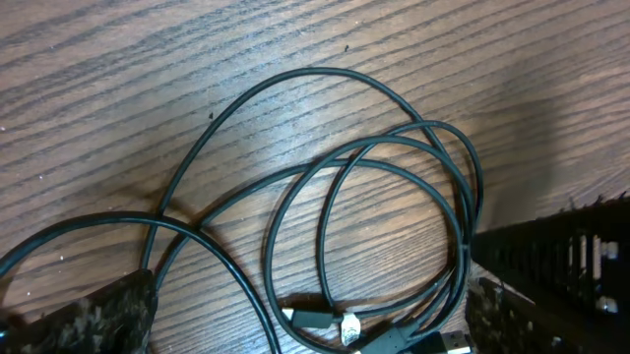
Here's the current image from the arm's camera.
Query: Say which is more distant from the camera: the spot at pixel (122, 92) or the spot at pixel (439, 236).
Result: spot at pixel (439, 236)
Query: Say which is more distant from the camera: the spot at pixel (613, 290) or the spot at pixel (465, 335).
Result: spot at pixel (465, 335)
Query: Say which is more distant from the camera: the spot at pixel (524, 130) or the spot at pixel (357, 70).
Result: spot at pixel (524, 130)
